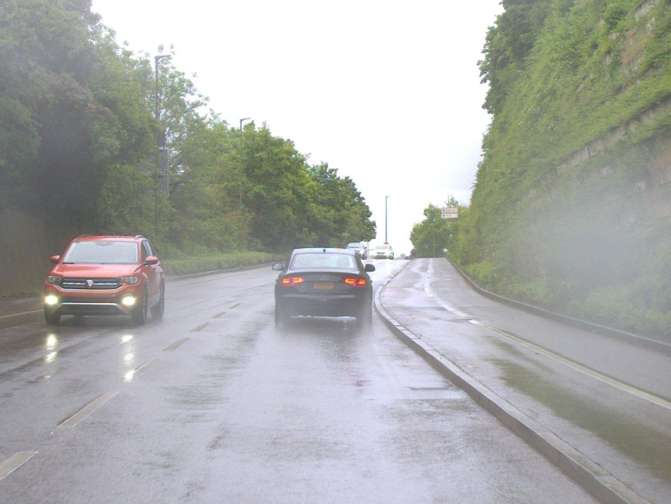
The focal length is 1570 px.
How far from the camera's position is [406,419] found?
14.0 m

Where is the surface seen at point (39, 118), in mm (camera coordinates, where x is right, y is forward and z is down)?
(-6710, 35525, -3009)

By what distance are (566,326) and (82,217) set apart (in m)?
20.9

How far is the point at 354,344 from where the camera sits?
27175 mm

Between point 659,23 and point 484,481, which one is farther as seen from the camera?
point 659,23

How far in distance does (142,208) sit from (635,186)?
28.7 m

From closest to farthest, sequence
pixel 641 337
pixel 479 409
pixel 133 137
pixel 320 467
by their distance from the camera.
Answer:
pixel 320 467 → pixel 479 409 → pixel 641 337 → pixel 133 137

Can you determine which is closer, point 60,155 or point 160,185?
point 60,155

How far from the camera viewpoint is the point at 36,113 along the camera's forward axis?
34.9 meters

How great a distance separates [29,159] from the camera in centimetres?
3689

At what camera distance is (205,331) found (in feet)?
86.2

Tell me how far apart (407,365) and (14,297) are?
17.3 metres

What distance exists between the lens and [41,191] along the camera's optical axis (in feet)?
127

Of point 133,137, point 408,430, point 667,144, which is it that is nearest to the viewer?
point 408,430

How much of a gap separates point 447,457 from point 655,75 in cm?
2036

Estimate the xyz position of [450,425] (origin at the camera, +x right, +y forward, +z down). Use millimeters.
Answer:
(997, 13584, 1491)

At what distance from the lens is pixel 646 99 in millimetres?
28136

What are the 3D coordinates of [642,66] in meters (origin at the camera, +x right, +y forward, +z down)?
(6.39, 32.61, -3.84)

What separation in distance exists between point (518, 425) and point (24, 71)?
22857mm

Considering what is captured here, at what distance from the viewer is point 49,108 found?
3483 cm

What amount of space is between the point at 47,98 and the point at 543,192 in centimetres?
1670

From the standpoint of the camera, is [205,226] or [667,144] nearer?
[667,144]

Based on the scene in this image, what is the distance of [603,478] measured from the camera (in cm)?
949
